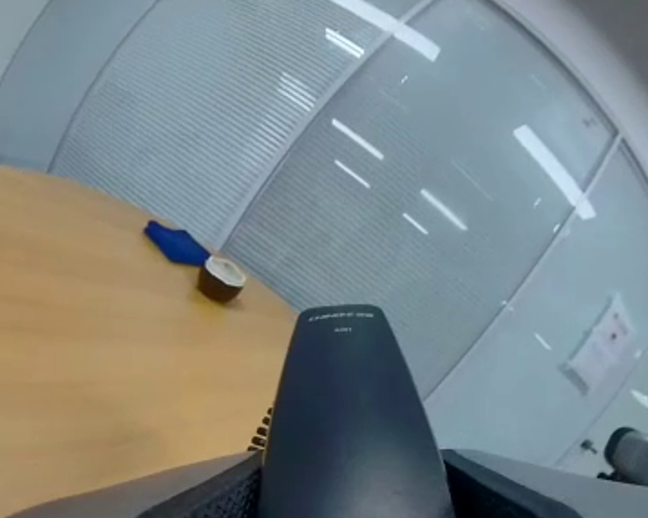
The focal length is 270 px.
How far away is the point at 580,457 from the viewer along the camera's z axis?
996 millimetres

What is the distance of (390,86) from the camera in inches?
39.02

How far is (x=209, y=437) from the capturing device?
24.7cm

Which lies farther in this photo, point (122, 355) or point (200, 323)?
point (200, 323)

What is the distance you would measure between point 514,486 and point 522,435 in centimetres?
160.9

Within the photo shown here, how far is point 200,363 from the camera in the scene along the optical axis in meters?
0.357

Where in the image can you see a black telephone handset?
(353, 473)

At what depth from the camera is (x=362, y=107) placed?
3.281ft

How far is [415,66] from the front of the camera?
981mm

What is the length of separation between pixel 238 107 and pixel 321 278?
73.7 centimetres

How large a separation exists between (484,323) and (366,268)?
0.555 m

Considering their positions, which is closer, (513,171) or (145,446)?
(145,446)

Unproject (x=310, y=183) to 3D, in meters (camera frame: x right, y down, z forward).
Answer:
(-0.051, -0.278, 1.024)

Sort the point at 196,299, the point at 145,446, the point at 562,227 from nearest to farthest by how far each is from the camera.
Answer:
the point at 145,446 → the point at 196,299 → the point at 562,227

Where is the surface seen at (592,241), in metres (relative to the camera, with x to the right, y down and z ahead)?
(1.242, -0.147, 0.962)

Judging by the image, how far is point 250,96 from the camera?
40.14 inches

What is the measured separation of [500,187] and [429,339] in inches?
27.00

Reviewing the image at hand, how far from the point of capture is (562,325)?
3.235ft
